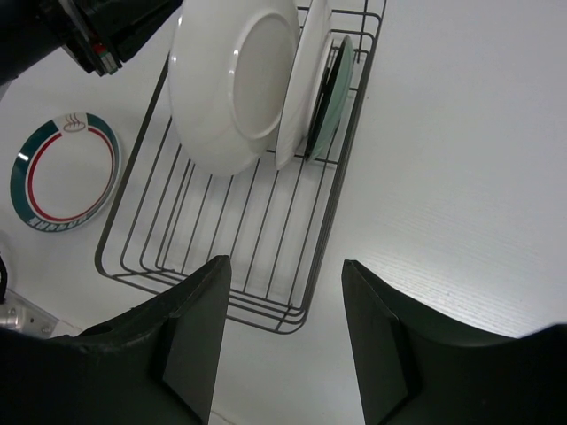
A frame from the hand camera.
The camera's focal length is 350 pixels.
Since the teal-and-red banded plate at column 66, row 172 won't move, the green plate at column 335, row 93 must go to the left in the image to meet it.
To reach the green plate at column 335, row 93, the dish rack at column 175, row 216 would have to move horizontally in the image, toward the right.
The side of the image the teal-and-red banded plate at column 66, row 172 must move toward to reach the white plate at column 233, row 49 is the right.
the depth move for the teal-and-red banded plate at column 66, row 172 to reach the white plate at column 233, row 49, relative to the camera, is closer
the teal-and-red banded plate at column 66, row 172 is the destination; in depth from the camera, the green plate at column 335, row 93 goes farther
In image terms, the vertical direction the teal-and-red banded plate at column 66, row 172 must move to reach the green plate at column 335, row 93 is up.
